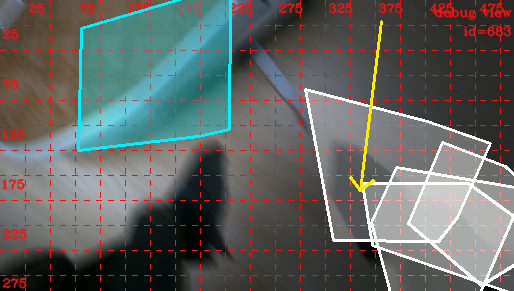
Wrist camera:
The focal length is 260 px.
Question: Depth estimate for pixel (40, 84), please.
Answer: From the viewpoint of this photo, pixel (40, 84) is 132 millimetres away.

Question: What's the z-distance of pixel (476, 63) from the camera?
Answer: The distance between the lens and pixel (476, 63) is 182 millimetres.

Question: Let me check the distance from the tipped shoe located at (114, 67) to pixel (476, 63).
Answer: The real-world distance between the tipped shoe located at (114, 67) and pixel (476, 63) is approximately 229 millimetres.

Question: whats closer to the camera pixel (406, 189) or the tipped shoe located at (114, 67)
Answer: From the camera's viewpoint, the closer of pixel (406, 189) and the tipped shoe located at (114, 67) is pixel (406, 189).

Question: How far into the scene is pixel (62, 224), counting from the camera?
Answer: Seen from the camera, pixel (62, 224) lies at a depth of 163 millimetres.

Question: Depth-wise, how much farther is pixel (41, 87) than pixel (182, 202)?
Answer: The depth gap between pixel (182, 202) and the farther pixel (41, 87) is 59 millimetres.

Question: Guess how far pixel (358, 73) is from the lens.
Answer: The z-distance from the camera to pixel (358, 73) is 182 millimetres.

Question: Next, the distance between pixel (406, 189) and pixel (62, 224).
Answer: A straight line from pixel (406, 189) to pixel (62, 224) would be 190 millimetres long.

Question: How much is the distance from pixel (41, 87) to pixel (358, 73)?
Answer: The direct distance between pixel (41, 87) and pixel (358, 73) works out to 186 millimetres.

